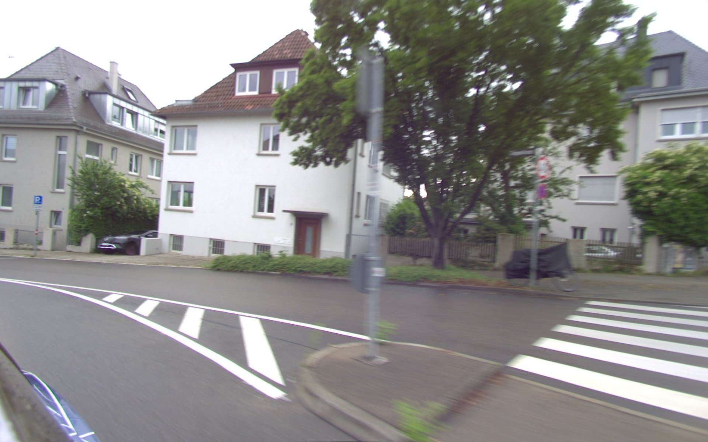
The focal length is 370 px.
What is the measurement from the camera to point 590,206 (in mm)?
20471

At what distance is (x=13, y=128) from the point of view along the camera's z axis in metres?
22.5

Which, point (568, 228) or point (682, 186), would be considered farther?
point (568, 228)

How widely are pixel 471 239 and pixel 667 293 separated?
8062mm

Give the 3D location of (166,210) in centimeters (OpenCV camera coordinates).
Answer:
(-995, -48, 2006)

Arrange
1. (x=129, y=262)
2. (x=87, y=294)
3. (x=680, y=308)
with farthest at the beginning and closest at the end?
1. (x=129, y=262)
2. (x=87, y=294)
3. (x=680, y=308)

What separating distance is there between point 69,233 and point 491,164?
2208 centimetres

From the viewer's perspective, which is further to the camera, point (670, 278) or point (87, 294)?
point (670, 278)

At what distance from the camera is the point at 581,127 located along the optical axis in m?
11.1

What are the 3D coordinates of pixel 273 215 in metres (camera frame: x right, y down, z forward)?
(-3.69, -0.22, 18.07)

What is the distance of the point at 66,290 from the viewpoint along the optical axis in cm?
876

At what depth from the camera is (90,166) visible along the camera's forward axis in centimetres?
2007

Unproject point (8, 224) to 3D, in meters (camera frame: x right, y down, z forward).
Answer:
(-20.99, 0.30, 22.73)

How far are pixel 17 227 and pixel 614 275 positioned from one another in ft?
103

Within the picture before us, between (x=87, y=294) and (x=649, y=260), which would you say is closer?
(x=87, y=294)

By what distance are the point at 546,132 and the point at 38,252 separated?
86.1 feet

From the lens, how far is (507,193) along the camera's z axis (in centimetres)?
1776

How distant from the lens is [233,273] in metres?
14.2

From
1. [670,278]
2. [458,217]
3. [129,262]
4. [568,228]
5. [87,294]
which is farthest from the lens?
[568,228]

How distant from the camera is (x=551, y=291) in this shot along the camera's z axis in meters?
8.90

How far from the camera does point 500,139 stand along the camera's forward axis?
10886 millimetres

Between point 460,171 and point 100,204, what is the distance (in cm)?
1934

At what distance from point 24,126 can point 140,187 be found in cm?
780
